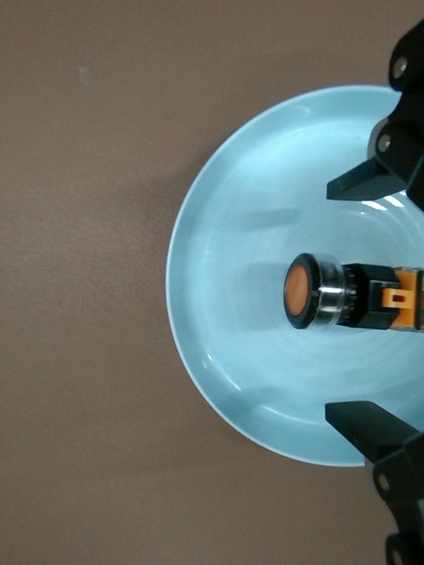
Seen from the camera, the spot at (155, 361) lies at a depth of 0.184 m.
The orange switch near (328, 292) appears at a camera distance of 0.145 m.
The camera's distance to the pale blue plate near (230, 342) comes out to 0.178 m.
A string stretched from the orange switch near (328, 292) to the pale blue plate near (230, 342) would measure 0.059 m.
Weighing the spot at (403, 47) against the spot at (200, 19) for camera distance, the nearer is the spot at (403, 47).
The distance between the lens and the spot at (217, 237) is 0.174 m.
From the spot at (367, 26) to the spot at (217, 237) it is 0.135 m.
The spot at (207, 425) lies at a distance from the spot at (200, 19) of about 0.213 m.
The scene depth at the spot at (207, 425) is 0.187 m.
